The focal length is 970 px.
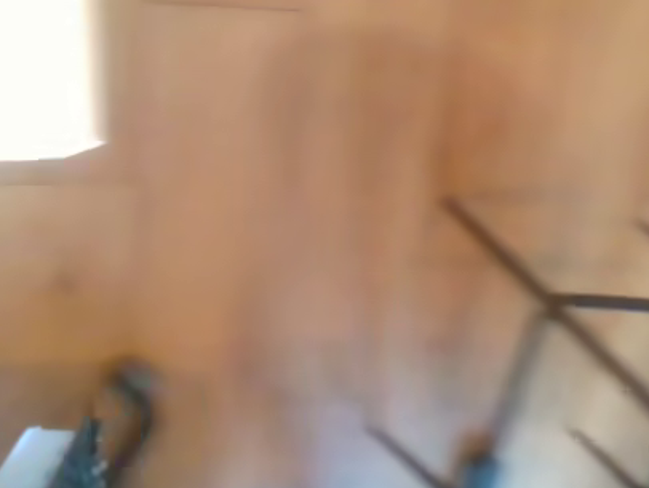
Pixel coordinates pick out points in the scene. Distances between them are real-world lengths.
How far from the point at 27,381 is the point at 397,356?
5.06 inches

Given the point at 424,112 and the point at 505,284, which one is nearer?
the point at 424,112

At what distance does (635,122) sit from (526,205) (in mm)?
48

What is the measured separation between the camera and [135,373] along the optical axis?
0.340 m

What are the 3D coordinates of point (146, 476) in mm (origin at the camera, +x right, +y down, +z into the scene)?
(-64, 84, 362)

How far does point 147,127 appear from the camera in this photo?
0.296 metres

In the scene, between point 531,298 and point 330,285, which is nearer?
point 330,285

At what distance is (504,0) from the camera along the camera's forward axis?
29.8cm

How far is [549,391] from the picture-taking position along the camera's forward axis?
0.394 meters

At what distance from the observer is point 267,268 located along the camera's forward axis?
0.331m

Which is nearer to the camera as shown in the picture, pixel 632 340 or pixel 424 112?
pixel 424 112

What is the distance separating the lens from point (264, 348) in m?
0.348

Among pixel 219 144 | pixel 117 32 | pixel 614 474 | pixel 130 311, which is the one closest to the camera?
pixel 117 32

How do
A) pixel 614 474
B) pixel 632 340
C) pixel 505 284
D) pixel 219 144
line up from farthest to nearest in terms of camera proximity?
pixel 614 474, pixel 632 340, pixel 505 284, pixel 219 144

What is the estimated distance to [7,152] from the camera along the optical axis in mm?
287

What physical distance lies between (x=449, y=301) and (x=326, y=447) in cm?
7.6

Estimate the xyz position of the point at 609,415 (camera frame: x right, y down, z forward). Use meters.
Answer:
(0.122, 0.073, 0.413)

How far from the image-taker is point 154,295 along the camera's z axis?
0.327 metres

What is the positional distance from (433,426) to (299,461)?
0.054 metres

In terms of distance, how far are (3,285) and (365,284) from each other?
0.118 meters

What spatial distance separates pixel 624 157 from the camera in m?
0.345

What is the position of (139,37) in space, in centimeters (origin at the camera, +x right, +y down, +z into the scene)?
(-5.3, -5.9, 28.2)

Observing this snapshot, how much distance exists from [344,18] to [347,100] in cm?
2.7
